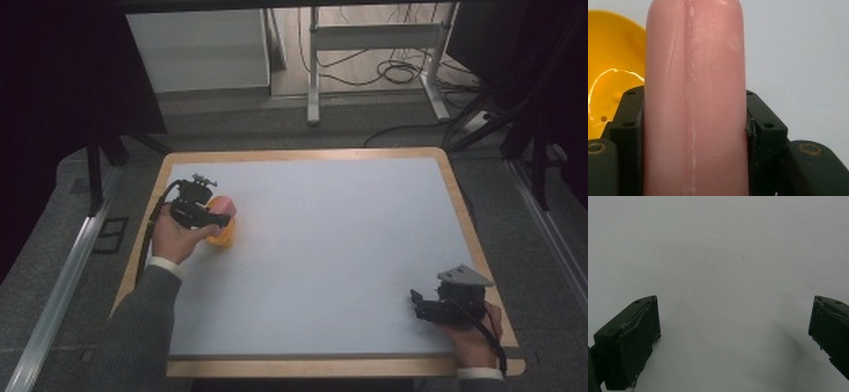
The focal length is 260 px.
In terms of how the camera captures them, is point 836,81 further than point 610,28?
Yes

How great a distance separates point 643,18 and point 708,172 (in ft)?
0.558

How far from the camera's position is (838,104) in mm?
227

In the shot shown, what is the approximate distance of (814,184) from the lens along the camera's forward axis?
0.065m

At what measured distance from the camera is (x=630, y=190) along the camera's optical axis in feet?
0.250

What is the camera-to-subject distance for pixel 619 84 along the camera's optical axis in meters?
0.162

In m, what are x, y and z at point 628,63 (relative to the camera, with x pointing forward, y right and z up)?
(0.165, -0.059, 0.023)

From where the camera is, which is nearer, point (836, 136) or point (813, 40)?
point (836, 136)

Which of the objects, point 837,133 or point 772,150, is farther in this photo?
point 837,133

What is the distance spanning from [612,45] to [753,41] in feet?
0.382

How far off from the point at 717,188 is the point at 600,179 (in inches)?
1.24

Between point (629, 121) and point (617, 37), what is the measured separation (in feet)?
0.322

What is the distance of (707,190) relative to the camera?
0.071m

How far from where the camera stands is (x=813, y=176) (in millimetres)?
68

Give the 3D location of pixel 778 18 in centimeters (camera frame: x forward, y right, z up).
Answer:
(23.8, 4.9, 6.7)

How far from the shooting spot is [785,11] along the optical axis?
24.2 cm

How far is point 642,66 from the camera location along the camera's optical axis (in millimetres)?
167

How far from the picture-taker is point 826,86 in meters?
0.229

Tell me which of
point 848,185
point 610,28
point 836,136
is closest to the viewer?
point 848,185

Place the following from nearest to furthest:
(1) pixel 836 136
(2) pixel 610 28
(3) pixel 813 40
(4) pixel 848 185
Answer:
(4) pixel 848 185 < (2) pixel 610 28 < (1) pixel 836 136 < (3) pixel 813 40

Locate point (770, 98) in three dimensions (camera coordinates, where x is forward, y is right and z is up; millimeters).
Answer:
(214, 39, 0)

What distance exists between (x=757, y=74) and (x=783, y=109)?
34 mm
